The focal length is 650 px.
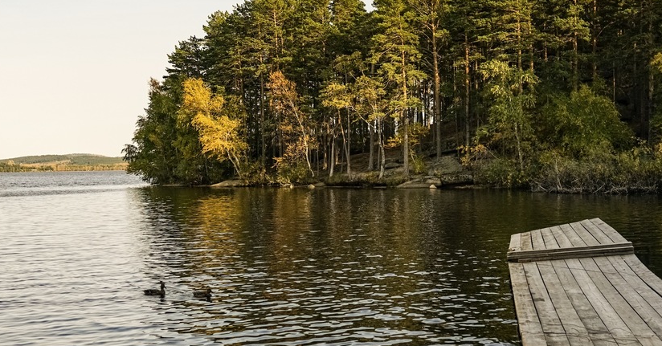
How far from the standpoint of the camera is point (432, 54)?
262ft

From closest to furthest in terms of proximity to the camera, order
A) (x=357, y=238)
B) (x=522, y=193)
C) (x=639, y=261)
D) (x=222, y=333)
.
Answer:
1. (x=222, y=333)
2. (x=639, y=261)
3. (x=357, y=238)
4. (x=522, y=193)

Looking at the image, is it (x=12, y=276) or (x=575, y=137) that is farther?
(x=575, y=137)

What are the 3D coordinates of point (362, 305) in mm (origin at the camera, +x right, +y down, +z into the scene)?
(852, 3580, 17606)

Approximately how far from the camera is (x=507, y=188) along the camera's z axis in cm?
6706

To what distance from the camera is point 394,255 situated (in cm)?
2621

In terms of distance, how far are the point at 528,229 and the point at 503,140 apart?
36.9 metres

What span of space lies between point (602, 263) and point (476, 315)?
4.87m

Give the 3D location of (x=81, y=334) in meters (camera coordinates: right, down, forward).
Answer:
(-5.94, 3.84, 15.36)

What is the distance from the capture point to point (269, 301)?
1859cm

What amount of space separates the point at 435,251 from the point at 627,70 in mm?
58437

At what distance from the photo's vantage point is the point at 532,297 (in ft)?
48.8

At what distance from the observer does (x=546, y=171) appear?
6191 centimetres

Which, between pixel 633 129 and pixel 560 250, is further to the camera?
pixel 633 129

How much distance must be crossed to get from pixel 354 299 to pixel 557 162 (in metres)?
47.4

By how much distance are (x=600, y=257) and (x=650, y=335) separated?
28.1 feet

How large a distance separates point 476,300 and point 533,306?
152 inches

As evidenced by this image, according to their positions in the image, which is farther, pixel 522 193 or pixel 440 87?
pixel 440 87

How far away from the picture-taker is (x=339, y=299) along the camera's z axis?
60.8 feet

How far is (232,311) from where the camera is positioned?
1746cm

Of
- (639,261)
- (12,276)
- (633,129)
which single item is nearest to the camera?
(639,261)

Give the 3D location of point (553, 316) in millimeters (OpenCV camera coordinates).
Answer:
(4371, 2834, 12936)

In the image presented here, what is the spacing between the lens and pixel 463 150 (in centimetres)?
7440
